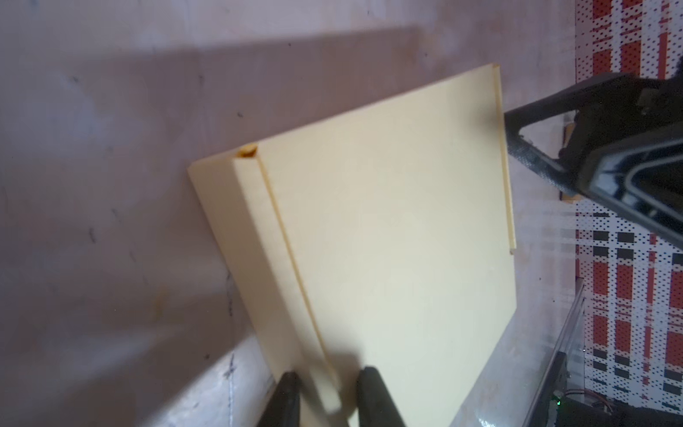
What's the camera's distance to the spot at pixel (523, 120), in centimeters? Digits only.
16.8
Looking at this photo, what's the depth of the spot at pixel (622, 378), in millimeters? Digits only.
650
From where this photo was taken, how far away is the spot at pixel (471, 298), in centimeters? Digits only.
14.9
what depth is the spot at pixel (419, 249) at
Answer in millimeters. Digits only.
117
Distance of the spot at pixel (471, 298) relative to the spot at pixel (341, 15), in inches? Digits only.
5.5
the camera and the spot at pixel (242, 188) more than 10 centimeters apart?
no
